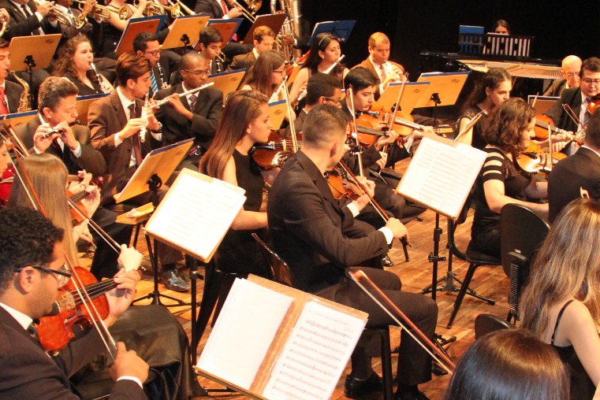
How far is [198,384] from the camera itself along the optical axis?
14.9ft

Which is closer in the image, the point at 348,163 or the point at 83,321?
the point at 83,321

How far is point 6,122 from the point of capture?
4878mm

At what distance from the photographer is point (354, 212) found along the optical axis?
176 inches

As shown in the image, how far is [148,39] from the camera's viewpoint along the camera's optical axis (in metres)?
7.27

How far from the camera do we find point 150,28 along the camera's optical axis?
28.4 feet

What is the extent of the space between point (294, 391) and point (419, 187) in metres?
2.32

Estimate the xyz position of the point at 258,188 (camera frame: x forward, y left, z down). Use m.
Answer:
(4.92, 0.21, -0.06)

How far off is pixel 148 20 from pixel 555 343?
627 cm

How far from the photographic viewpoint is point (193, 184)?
4158 mm

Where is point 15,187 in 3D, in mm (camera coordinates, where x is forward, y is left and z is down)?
(3895, 1148, -44)

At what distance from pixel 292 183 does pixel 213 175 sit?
83cm

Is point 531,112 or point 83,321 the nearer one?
point 83,321

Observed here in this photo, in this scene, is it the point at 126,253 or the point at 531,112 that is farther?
the point at 531,112

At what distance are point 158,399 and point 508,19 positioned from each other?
10014mm

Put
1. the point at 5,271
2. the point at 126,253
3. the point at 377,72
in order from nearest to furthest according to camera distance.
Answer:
the point at 5,271, the point at 126,253, the point at 377,72

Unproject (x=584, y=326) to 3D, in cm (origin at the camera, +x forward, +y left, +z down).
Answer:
(289, -90, 40)

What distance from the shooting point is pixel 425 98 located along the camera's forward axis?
301 inches

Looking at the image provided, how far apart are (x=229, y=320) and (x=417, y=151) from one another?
227 cm

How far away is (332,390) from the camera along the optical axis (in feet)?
8.04

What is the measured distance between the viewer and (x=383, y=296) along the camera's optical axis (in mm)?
3531

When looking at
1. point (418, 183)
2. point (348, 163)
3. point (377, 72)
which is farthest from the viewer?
point (377, 72)

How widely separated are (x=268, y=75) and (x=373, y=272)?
219 cm
